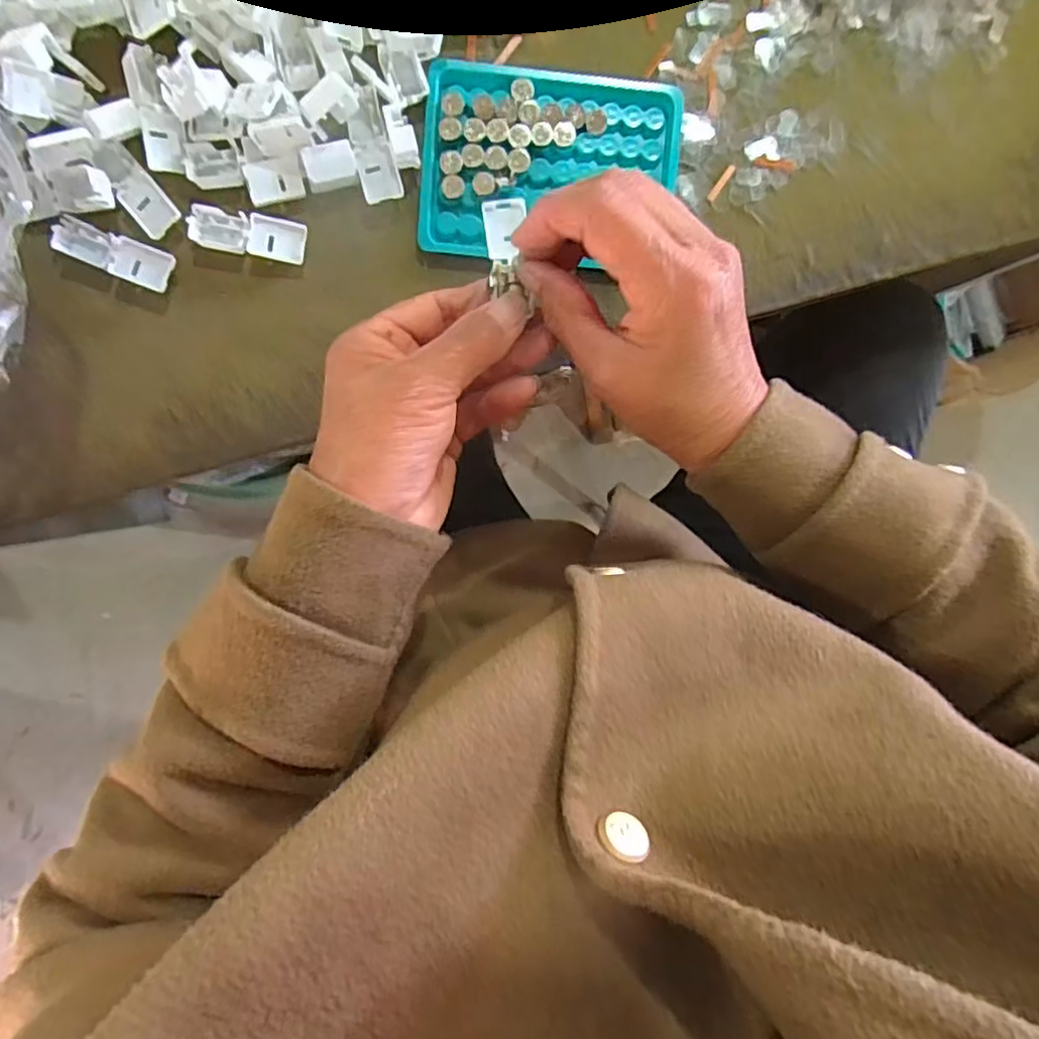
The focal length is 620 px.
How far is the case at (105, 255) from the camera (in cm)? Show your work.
Opposite edges: (50, 229), (172, 276)
Physical size ≈ 6.4 cm
Apparent size = sqrt((172 - 50)^2 + (276 - 229)^2) = 131 px
Depth = focal length * physical size / apparent size = 620 * 6.4 / 131 = 30.3 cm
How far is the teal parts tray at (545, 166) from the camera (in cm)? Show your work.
Opposite edges: (421, 161), (679, 161)
Physical size ≈ 13.2 cm
Apparent size = 679 - 421 = 258 px
Depth = focal length * physical size / apparent size = 620 * 13.2 / 258 = 31.7 cm
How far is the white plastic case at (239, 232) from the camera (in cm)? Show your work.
Opposite edges: (185, 222), (306, 245)
Physical size ≈ 6.1 cm
Apparent size = sqrt((306 - 185)^2 + (245 - 222)^2) = 123 px
Depth = focal length * physical size / apparent size = 620 * 6.1 / 123 = 30.7 cm
